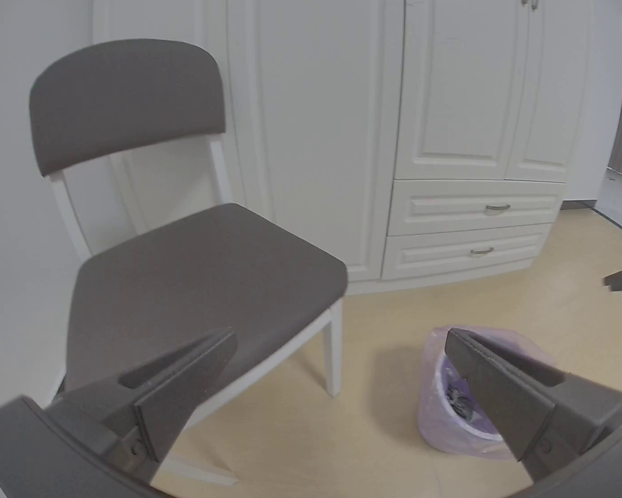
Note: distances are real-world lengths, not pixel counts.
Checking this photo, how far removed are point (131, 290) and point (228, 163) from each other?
1.240 feet

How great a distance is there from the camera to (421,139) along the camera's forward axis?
1.670ft

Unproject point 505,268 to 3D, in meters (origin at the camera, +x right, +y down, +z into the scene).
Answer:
(0.850, 0.114, 0.815)

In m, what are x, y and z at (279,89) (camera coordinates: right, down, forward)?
(-0.081, -0.352, 0.446)

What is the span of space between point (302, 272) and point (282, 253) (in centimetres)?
5.5

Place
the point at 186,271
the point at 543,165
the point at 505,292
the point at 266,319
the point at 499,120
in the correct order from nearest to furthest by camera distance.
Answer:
the point at 266,319 → the point at 186,271 → the point at 499,120 → the point at 543,165 → the point at 505,292

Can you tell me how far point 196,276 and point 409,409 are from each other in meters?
0.582

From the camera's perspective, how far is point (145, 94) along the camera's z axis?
1.055 ft

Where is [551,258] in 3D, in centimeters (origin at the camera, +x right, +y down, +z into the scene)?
(127.1, 10.0, 85.2)

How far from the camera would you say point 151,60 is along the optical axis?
0.299m

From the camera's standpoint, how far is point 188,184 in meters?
0.574

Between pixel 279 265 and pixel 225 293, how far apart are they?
8.4 cm

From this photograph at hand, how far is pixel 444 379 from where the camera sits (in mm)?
378

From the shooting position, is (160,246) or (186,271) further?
(160,246)

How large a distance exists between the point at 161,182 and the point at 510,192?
3.556 feet

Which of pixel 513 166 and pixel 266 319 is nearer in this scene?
pixel 266 319

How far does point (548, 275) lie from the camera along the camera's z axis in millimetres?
767

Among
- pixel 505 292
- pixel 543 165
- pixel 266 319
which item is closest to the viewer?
pixel 266 319

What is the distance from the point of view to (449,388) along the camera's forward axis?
40.8 centimetres

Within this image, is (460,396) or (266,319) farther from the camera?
(460,396)

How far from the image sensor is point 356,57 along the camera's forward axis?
0.400 m

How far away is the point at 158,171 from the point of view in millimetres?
548

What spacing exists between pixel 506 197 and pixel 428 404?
2.250 ft
